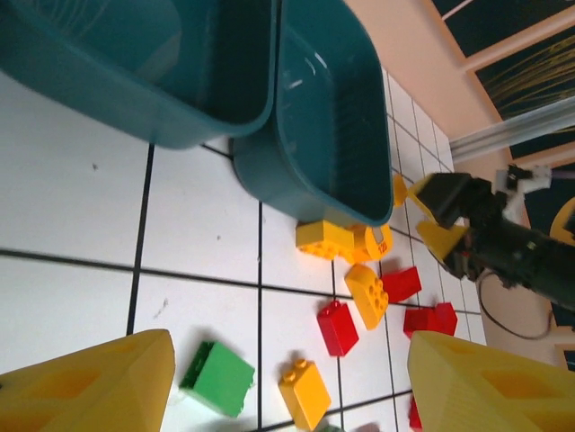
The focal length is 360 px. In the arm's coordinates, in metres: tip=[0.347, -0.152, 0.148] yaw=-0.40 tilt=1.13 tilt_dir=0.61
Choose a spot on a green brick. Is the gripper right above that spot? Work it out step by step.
Green brick: pixel (216, 378)
Spot straight below the gripper: (84, 356)
Error right in the picture ≈ 0.072 m
Error up in the picture ≈ -0.010 m
Picture right, in the arm's axes = (cos(yaw), sin(yaw)) = (cos(-0.40), sin(-0.40)) = (0.921, -0.389)
Picture up, in the arm's axes = (-sin(yaw), cos(yaw)) = (0.389, 0.921)
Move = error right × picture right + error up × picture up = 0.072 × (0.921, -0.389) + (-0.010) × (0.389, 0.921) = (0.062, -0.037) m
New position = tip + move = (0.347, -0.152) + (0.062, -0.037) = (0.409, -0.189) m
Length of the move = √(0.062² + (-0.037)²) = 0.072 m
Lined up (within 0.02 m)? 0.072 ≥ 0.02, so no
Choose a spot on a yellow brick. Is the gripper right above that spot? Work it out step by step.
Yellow brick: pixel (304, 393)
Spot straight below the gripper: (84, 356)
Error right in the picture ≈ 0.154 m
Error up in the picture ≈ -0.022 m
Picture right, in the arm's axes = (cos(yaw), sin(yaw)) = (cos(-0.40), sin(-0.40)) = (0.921, -0.389)
Picture up, in the arm's axes = (-sin(yaw), cos(yaw)) = (0.389, 0.921)
Move = error right × picture right + error up × picture up = 0.154 × (0.921, -0.389) + (-0.022) × (0.389, 0.921) = (0.133, -0.080) m
New position = tip + move = (0.347, -0.152) + (0.133, -0.080) = (0.480, -0.232) m
Length of the move = √(0.133² + (-0.080)²) = 0.155 m
Lined up (within 0.02 m)? 0.155 ≥ 0.02, so no
